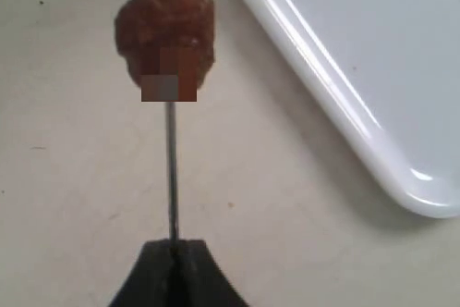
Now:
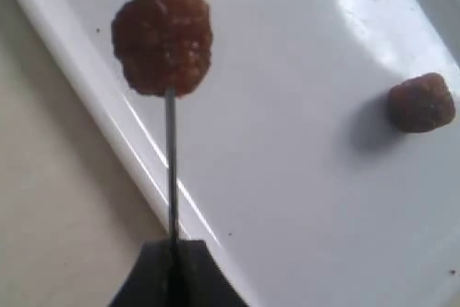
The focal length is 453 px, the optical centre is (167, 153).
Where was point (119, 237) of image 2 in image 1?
[244, 75]
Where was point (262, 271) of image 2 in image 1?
[387, 103]
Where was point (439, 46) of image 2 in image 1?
out of view
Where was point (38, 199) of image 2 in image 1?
hidden
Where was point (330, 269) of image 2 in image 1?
out of view
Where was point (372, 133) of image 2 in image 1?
out of view
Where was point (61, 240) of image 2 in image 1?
hidden
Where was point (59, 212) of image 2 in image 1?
hidden
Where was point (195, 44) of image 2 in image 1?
moved
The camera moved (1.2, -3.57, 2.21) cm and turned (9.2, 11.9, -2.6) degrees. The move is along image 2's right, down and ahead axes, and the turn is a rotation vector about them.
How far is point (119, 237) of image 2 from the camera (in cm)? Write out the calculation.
In image 1: (244, 75)
Lens distortion: small
Without the rotation = (244, 75) rotated by (-9.2, -11.9, 2.6) degrees = (150, 151)
Parallax in y = 151 - 237 = -86 px
Pixels from centre = 151 - 153 = -2 px
Depth = (focal length * move down - pixels from centre * move ahead) / parallax = (453 * (-3.57) - (-2) * 2.21) / (-86) = (-1617.21 - (-4.42)) / (-86) = -1612.79 / (-86) = 18.8 cm
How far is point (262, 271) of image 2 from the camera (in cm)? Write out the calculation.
In image 1: (387, 103)
Lens distortion: small
Without the rotation = (387, 103) rotated by (-9.2, -11.9, 2.6) degrees = (280, 184)
Parallax in y = 184 - 271 = -87 px
Pixels from centre = 184 - 153 = 31 px
Depth = (focal length * move down - pixels from centre * move ahead) / parallax = (453 * (-3.57) - 31 * 2.21) / (-87) = (-1617.21 - 68.51) / (-87) = -1685.72 / (-87) = 19.4 cm
